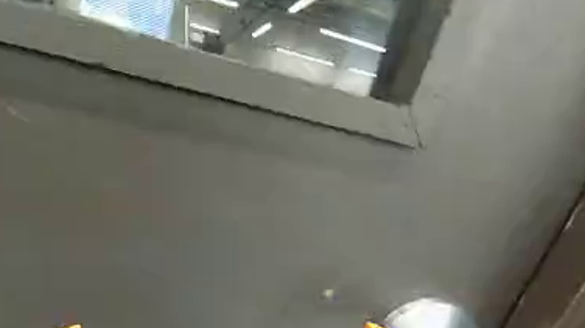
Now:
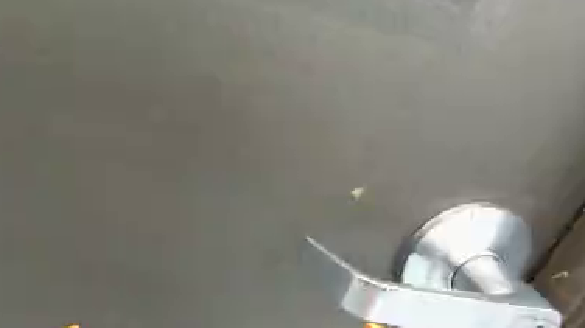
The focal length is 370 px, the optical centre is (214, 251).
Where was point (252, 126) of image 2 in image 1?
[238, 245]
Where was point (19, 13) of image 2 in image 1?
[50, 165]
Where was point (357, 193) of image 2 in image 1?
[327, 294]
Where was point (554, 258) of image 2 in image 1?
out of view
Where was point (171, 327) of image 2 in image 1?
out of view
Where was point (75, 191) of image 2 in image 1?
[88, 297]
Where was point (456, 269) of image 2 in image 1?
out of view
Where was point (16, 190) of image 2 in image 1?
[36, 297]
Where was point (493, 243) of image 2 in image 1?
out of view
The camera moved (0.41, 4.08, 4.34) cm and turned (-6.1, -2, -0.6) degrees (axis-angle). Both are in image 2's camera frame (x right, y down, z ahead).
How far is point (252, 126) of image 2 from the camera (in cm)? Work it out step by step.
In image 1: (238, 245)
Lens distortion: small
With the camera's turn undone = (238, 245) rotated by (6.1, 2, 0.6) degrees = (252, 206)
Parallax in y = 206 - 126 = 80 px
Pixels from centre = 206 - 251 = -45 px
Depth = (focal length * move down - pixels from centre * move ahead) / parallax = (370 * 4.08 - (-45) * 4.34) / 80 = (1509.6 - (-195.3)) / 80 = 1704.9 / 80 = 21.3 cm
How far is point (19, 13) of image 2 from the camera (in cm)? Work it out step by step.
In image 1: (50, 165)
Lens distortion: small
With the camera's turn undone = (50, 165) rotated by (6.1, 2, 0.6) degrees = (62, 122)
Parallax in y = 122 - 13 = 109 px
Pixels from centre = 122 - 251 = -129 px
Depth = (focal length * move down - pixels from centre * move ahead) / parallax = (370 * 4.08 - (-129) * 4.34) / 109 = (1509.6 - (-559.86)) / 109 = 2069.46 / 109 = 19.0 cm
